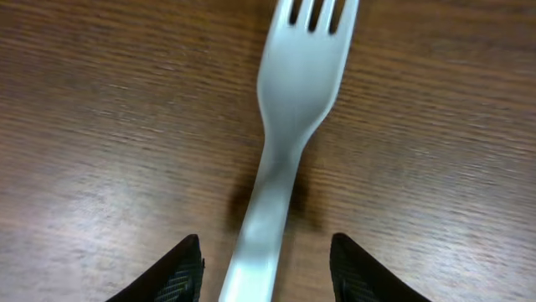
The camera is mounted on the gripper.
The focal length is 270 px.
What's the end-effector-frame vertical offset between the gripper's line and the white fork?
6.2 centimetres up
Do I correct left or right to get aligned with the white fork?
Right
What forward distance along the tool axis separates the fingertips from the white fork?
About 1.5 centimetres
